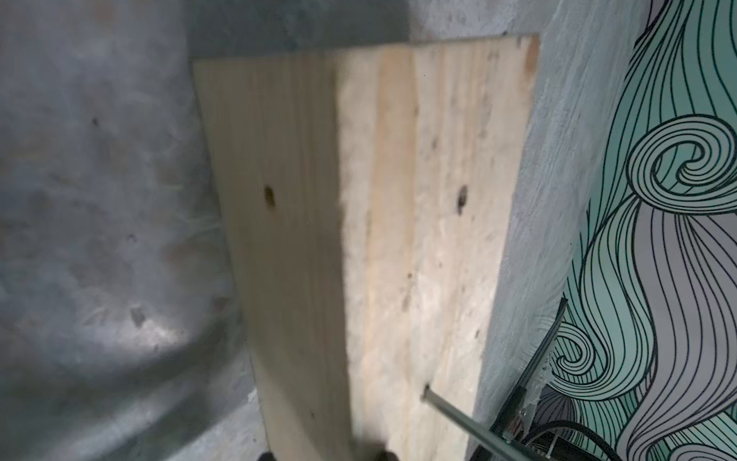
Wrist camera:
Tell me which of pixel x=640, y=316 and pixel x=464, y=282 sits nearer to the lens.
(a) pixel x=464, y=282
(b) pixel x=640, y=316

(a)

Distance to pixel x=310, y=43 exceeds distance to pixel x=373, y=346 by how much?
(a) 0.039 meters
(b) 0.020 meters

(b)

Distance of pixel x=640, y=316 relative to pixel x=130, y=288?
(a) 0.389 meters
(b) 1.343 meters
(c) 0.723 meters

(c)

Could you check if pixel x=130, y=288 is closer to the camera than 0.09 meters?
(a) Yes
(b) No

(a)

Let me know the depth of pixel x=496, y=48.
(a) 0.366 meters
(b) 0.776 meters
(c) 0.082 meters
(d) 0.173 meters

(c)

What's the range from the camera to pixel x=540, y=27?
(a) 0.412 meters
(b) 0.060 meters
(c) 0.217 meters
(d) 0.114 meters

(c)

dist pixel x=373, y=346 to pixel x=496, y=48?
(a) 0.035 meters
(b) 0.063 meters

(b)

